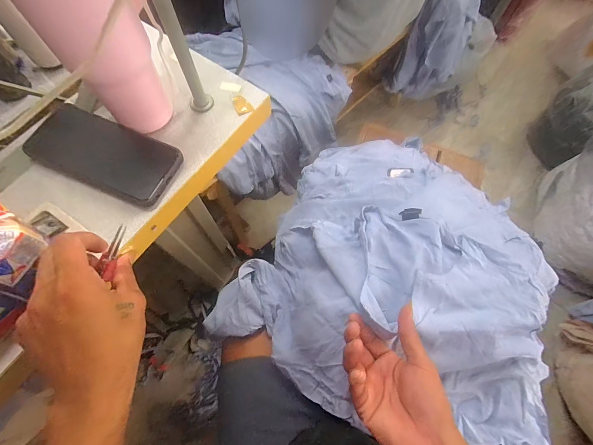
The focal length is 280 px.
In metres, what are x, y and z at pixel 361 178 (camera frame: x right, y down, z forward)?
(0.117, -0.078, 0.507)

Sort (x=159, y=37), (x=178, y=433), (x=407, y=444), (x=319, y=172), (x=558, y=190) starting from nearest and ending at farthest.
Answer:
(x=407, y=444) → (x=159, y=37) → (x=319, y=172) → (x=178, y=433) → (x=558, y=190)

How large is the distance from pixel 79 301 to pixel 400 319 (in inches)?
11.95

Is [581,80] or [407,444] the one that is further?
[581,80]

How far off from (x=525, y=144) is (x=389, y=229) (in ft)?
4.143

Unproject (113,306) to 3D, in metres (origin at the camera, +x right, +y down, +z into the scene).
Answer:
(-0.157, 0.073, 0.248)

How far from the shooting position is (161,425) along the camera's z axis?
826mm

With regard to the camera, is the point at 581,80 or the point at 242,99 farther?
the point at 581,80

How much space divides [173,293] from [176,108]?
74.6 centimetres

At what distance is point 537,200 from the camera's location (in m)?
1.138

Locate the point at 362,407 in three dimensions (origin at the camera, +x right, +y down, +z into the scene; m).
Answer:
(0.069, 0.192, 0.286)

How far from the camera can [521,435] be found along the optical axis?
1.262 ft

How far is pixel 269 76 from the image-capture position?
2.286ft

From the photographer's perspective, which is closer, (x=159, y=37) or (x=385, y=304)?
(x=159, y=37)

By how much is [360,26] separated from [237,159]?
0.442m

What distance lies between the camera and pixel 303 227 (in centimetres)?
47.5

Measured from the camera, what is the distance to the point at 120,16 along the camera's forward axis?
0.858 feet

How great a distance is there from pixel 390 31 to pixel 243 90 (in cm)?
55.0

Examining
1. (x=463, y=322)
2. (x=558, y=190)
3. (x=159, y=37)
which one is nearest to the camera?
(x=159, y=37)

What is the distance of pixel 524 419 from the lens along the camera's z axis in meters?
0.389

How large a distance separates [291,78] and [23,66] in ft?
1.609

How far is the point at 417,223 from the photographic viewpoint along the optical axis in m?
0.397

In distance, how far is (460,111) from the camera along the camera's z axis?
135.8 cm
